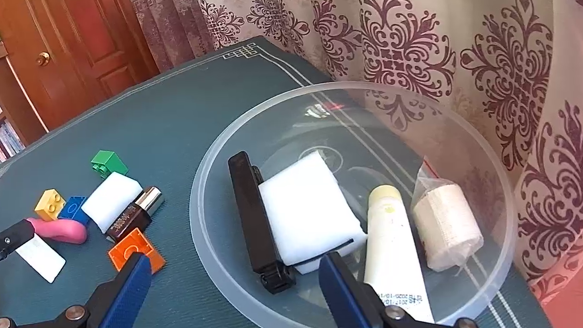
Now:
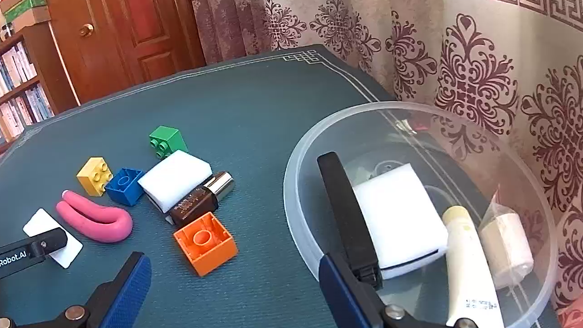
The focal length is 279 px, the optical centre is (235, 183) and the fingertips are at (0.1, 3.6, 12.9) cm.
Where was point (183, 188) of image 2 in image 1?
[118, 208]
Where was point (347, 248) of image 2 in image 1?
[249, 249]
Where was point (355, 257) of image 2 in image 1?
[256, 257]
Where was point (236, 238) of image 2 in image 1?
[163, 248]
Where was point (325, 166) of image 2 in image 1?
[234, 167]
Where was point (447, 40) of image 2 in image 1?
[361, 10]
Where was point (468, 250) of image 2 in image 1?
[388, 235]
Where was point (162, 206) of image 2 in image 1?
[101, 227]
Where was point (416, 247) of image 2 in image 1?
[327, 239]
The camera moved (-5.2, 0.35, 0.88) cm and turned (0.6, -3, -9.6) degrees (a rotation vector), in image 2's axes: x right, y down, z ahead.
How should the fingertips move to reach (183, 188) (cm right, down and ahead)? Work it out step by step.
Same point in image 1: (118, 208)
Lens distortion: too large to triangulate
Estimated depth ≈ 22.4 cm
Right of the camera = (x − centre x) × depth ÷ focal length = (183 − 235) × 22.4 ÷ 279 = -4.2 cm
Down from the camera = (y − centre y) × depth ÷ focal length = (188 − 183) × 22.4 ÷ 279 = 0.4 cm
Offset = (right, down, depth) − fingertips = (-4.2, 0.4, 22.4) − (0.1, 3.6, 12.9) = (-4.3, -3.2, 9.5) cm
Would closing now pinch that exact spot? no
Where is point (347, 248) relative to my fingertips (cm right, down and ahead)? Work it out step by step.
Same point in image 1: (249, 249)
Lens distortion: too large to triangulate
Estimated depth ≈ 14.1 cm
Right of the camera ≈ 6.1 cm
Down from the camera ≈ 3.6 cm
Offset = (right, down, depth) − fingertips = (6.1, 3.6, 14.1) − (0.1, 3.6, 12.9) = (6.0, 0.0, 1.2) cm
Would closing now pinch that exact spot? no
